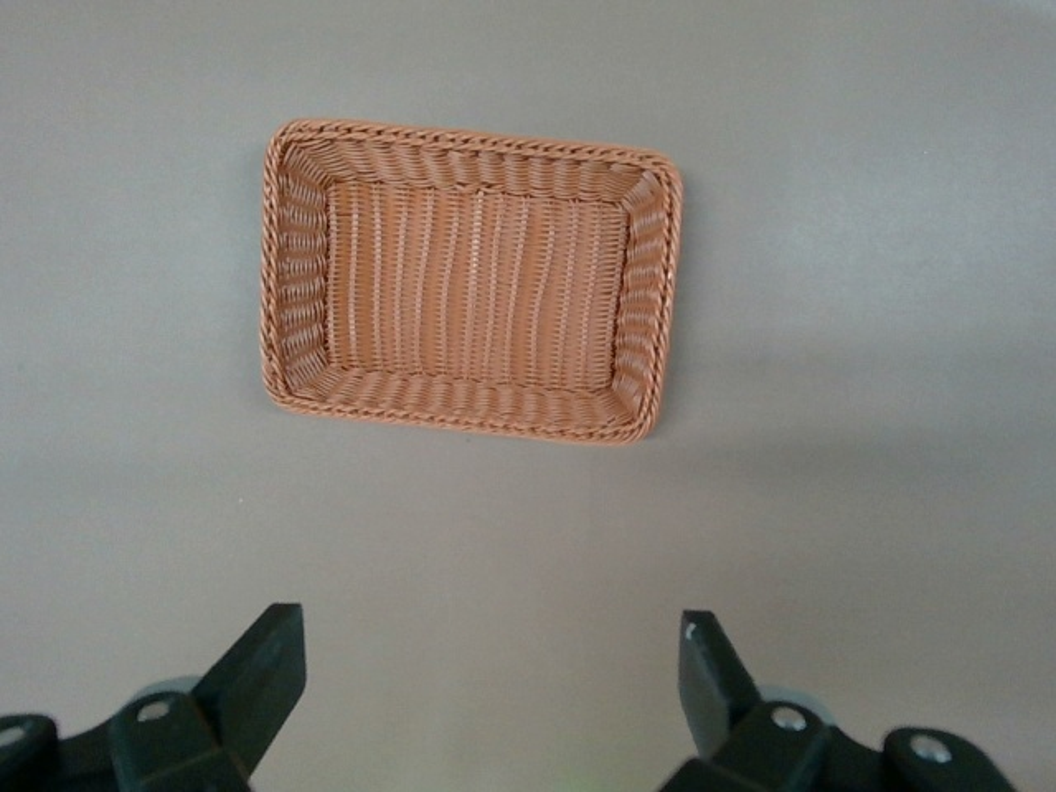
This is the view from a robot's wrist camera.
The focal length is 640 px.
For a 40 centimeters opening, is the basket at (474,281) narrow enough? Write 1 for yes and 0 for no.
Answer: 1
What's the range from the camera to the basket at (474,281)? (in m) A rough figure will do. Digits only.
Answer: 0.59
